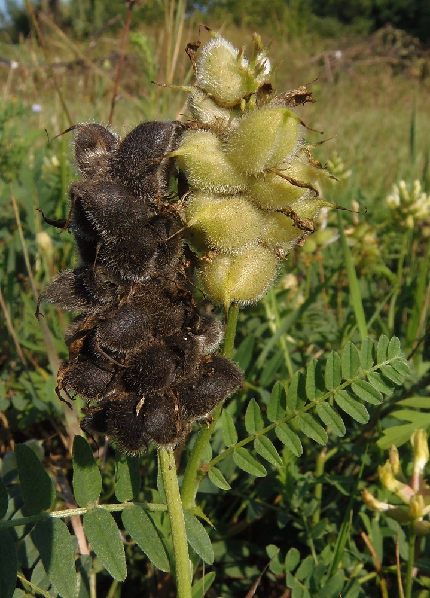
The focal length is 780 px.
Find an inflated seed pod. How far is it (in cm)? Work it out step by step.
Location: (225, 220)
Edges: (186, 206), (261, 234)
Size in pixels = sqrt((261 - 186)^2 + (234 - 206)^2) = 80 px
Physical size: about 1.2 cm
Depth = focal length * physical size / size in pixels = 780 * 1.2 / 80 = 11.7 cm
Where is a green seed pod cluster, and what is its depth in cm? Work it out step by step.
Location: (245, 171)
Edges: (231, 44), (250, 302)
Size in pixels = sqrt((250 - 231)^2 + (302 - 44)^2) = 259 px
Physical size: about 3.9 cm
Depth = focal length * physical size / size in pixels = 780 * 3.9 / 259 = 11.7 cm
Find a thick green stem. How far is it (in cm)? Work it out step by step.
Location: (207, 430)
Edges: (186, 509), (238, 305)
Size in pixels = sqrt((238 - 186)^2 + (509 - 305)^2) = 211 px
Physical size: about 3.6 cm
Depth = focal length * physical size / size in pixels = 780 * 3.6 / 211 = 13.3 cm
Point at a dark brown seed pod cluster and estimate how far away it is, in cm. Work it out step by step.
Location: (133, 298)
Edges: (109, 131), (152, 442)
Size in pixels = sqrt((152 - 109)^2 + (442 - 131)^2) = 314 px
Physical size: about 4.7 cm
Depth = focal length * physical size / size in pixels = 780 * 4.7 / 314 = 11.7 cm
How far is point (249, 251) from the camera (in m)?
0.120
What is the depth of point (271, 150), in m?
0.113
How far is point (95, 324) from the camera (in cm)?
11.7
